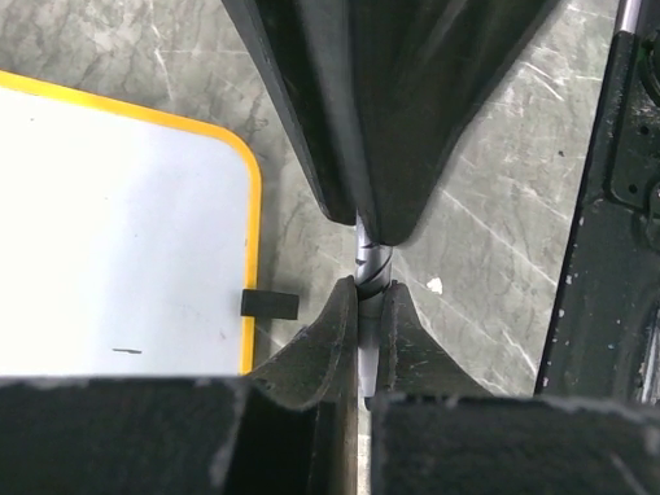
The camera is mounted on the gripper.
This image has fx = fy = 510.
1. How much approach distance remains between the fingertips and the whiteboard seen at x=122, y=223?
2.1 inches
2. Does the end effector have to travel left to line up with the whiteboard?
Yes
